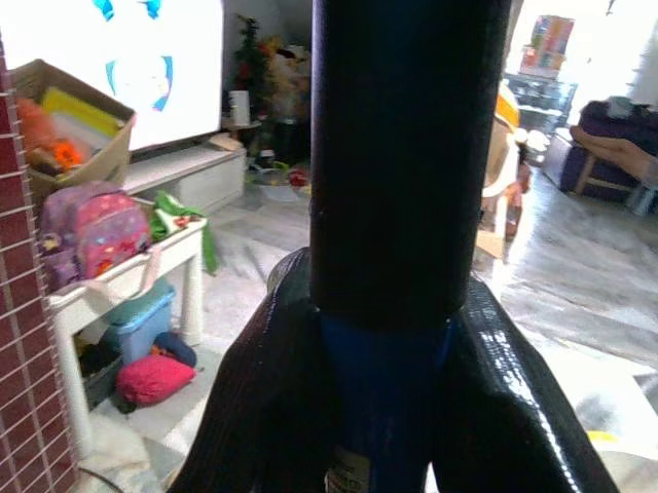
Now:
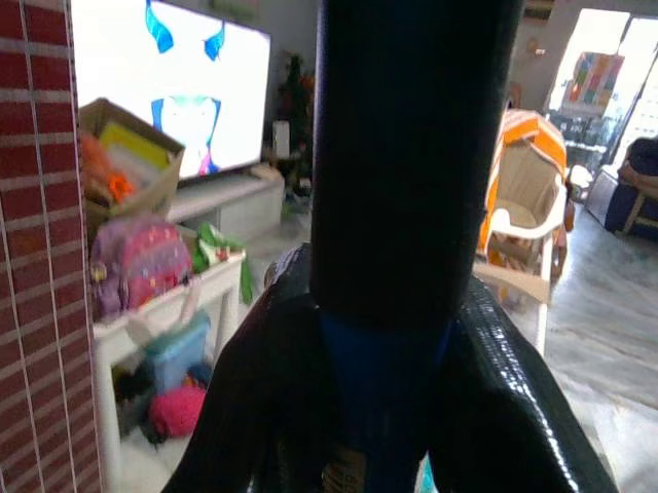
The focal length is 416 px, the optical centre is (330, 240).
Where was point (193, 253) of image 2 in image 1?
[151, 221]
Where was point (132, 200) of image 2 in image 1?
[81, 168]
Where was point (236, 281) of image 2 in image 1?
[198, 250]
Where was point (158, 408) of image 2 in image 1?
[126, 378]
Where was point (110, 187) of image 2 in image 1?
[56, 155]
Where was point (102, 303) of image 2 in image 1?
[56, 272]
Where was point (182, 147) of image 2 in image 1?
[132, 113]
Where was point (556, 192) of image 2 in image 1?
[507, 151]
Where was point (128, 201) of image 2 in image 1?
[77, 169]
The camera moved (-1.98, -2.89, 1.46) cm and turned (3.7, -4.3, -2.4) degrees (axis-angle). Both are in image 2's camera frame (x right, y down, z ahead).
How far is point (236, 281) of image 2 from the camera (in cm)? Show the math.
Same point in image 1: (198, 250)
Lens distortion: small
Corrected for the turn = (198, 250) rotated by (-3.7, 4.3, 2.4) degrees = (230, 272)
Shift in y = 272 - 281 = -9 px, too small to triangulate
Depth by eye ≈ 116.0 cm
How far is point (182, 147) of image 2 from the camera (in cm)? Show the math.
Same point in image 1: (132, 113)
Lens distortion: small
Corrected for the turn = (132, 113) rotated by (-3.7, 4.3, 2.4) degrees = (177, 138)
Shift in y = 138 - 147 = -9 px, too small to triangulate
Depth by eye ≈ 108.8 cm
